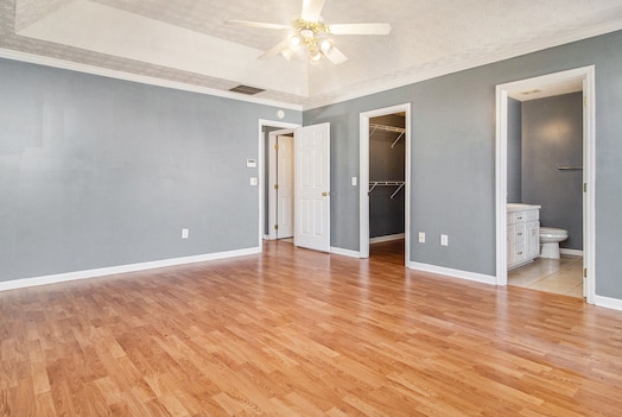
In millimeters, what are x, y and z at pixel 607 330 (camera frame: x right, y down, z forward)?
(2184, 900, 2754)

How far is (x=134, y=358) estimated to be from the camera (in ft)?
7.49

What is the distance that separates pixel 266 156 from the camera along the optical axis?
7.51 meters

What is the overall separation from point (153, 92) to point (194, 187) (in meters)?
1.35

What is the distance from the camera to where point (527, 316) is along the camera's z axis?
3043mm

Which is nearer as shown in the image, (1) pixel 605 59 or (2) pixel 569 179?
(1) pixel 605 59

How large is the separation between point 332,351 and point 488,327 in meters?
1.28

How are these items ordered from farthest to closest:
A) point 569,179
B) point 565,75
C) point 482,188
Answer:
point 569,179, point 482,188, point 565,75

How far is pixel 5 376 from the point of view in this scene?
6.70 feet

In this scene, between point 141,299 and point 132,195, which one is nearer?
point 141,299

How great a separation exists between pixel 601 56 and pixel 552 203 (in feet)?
10.4

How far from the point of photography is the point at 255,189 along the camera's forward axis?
5.76m

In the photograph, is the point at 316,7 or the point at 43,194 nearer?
the point at 316,7

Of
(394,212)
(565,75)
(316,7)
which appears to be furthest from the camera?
(394,212)

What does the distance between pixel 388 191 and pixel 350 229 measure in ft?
6.38

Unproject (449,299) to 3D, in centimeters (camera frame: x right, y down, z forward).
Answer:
(131, 86, 349)

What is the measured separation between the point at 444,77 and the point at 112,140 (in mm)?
4105

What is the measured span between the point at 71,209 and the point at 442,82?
4603mm

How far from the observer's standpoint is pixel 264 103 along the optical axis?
580cm

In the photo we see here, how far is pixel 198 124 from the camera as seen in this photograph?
511 cm

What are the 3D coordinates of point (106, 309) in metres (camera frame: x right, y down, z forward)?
(-1.81, 0.89, 3.18)

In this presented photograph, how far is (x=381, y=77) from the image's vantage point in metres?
4.78

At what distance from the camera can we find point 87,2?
11.7 ft
